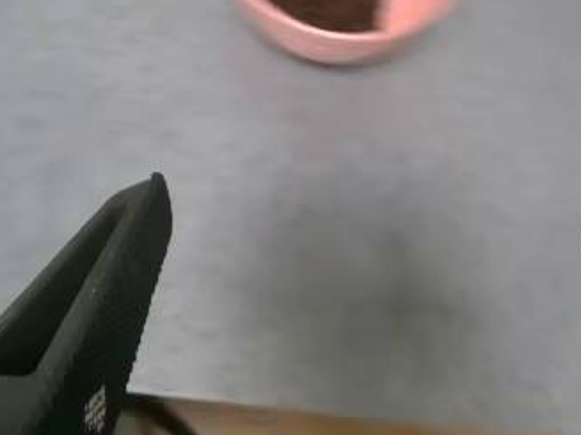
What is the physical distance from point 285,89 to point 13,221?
0.184 meters

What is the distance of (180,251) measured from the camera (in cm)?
34.6

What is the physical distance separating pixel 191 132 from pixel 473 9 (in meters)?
0.227

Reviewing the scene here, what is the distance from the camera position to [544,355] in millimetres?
342

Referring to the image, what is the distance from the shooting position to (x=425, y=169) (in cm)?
37.7

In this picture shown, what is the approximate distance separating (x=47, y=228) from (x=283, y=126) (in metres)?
0.155

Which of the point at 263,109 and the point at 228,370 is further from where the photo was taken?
the point at 263,109

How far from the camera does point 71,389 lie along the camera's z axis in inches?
3.17

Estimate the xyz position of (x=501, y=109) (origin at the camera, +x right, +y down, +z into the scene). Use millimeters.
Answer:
(149, -76, 396)

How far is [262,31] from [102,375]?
0.313m

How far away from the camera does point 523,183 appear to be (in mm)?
379

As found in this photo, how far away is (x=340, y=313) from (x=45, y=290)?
26.1 cm

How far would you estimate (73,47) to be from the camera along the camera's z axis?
0.384 metres

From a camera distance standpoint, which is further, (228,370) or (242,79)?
(242,79)

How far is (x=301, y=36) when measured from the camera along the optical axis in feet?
1.142

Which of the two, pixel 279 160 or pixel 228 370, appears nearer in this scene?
pixel 228 370

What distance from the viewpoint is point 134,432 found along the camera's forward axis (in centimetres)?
31.6

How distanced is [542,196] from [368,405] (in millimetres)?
183

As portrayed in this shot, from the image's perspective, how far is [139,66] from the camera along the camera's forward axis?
0.383 meters

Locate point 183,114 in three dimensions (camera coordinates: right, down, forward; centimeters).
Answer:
(-6.7, -6.5, 37.4)

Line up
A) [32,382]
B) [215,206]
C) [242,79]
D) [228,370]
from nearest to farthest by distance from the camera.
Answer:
[32,382], [228,370], [215,206], [242,79]

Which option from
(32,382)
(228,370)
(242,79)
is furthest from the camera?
(242,79)

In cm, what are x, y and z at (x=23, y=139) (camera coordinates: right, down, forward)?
(-16.0, -4.7, 36.1)
